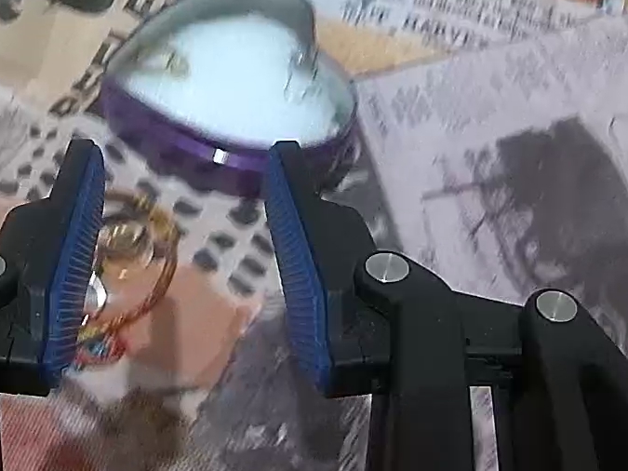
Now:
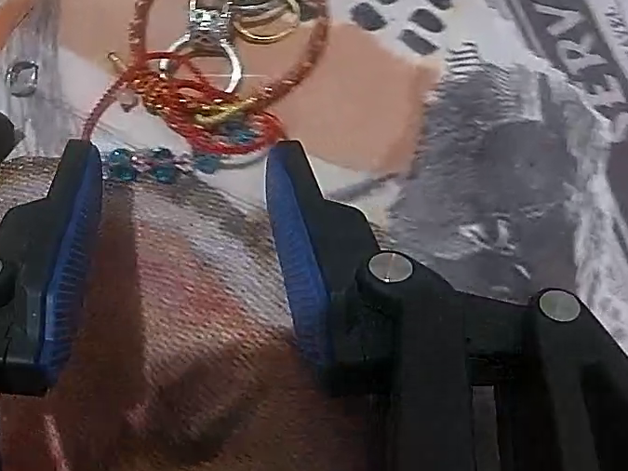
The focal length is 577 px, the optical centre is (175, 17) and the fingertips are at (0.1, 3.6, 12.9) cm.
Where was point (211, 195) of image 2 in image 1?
[77, 388]
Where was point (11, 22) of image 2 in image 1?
out of view
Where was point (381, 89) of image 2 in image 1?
[207, 321]
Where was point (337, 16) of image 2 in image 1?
[182, 258]
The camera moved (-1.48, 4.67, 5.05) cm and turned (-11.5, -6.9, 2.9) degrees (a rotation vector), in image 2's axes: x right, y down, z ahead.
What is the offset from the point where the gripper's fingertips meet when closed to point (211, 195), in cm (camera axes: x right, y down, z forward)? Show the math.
Match in image 1: (77, 388)
Lens distortion: too large to triangulate
Depth by eye ~ 12.7 cm
Right of the camera = (x - centre x) * depth / focal length = (211 - 175) * 12.7 / 577 = 0.8 cm
Down from the camera = (y - centre y) * depth / focal length = (195 - 17) * 12.7 / 577 = 3.9 cm
From the fingertips = (right, down, depth) - fingertips = (0.8, 3.9, 12.7) - (0.1, 3.6, 12.9) = (0.7, 0.3, -0.2) cm
Between the fingers? yes
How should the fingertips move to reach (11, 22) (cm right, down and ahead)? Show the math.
Match in image 1: out of view, so can't triangulate
Depth by eye ~ 18.1 cm
Right of the camera ~ -5.3 cm
Down from the camera ~ 0.2 cm
From the fingertips = (right, down, depth) - fingertips = (-5.3, 0.2, 18.1) - (0.1, 3.6, 12.9) = (-5.4, -3.4, 5.2) cm
Between the fingers? no
